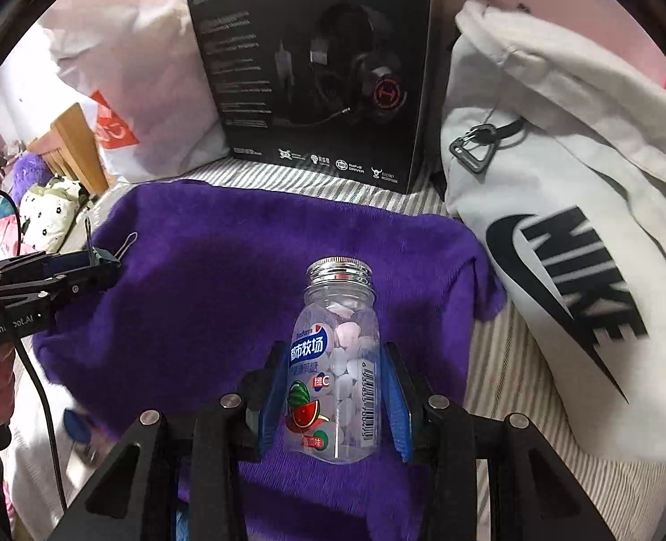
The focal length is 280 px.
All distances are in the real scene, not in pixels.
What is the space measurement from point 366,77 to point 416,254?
137 millimetres

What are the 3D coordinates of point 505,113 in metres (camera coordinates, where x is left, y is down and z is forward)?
(-0.118, -0.109, 0.138)

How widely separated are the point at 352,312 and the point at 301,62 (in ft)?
0.65

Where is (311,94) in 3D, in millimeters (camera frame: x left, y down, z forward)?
(18, -148, 196)

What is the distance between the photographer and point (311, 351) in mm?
93

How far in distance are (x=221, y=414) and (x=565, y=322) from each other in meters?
0.17

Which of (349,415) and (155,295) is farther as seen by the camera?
(155,295)

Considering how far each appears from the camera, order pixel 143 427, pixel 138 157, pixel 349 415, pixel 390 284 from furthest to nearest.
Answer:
pixel 138 157 → pixel 390 284 → pixel 349 415 → pixel 143 427

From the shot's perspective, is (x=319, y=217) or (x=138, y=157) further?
(x=138, y=157)

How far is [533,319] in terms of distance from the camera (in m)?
0.14

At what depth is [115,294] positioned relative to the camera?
20.0 centimetres

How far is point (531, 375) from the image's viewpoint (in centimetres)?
14.7

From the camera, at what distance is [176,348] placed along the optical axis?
171 millimetres

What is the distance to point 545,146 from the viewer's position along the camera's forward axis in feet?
0.39

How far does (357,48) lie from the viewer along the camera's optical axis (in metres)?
0.15

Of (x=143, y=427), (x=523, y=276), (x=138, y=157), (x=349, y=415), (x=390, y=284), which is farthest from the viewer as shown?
(x=138, y=157)

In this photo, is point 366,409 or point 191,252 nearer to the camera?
point 366,409

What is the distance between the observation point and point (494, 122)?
14.8cm

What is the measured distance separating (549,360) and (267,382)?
18.0 cm

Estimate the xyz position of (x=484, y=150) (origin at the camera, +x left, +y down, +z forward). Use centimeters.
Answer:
(-10.4, -8.4, 15.6)

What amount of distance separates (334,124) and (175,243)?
0.18 meters

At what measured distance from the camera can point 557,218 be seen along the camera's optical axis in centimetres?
11.3

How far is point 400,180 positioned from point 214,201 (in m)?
0.17
